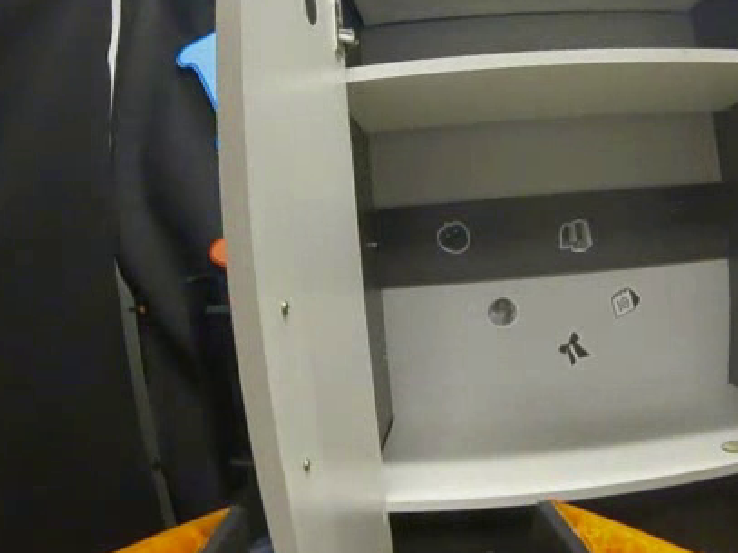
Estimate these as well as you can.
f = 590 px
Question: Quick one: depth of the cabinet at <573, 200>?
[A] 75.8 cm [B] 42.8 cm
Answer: [A]

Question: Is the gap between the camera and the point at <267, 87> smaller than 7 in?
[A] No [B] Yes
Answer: [A]

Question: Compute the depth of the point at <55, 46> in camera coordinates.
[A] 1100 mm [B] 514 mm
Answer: [A]

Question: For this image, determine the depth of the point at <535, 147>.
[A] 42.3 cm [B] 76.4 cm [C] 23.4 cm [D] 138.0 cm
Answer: [B]

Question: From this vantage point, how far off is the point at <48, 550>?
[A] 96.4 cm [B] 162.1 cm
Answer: [A]

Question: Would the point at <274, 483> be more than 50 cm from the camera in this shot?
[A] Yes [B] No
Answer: [B]

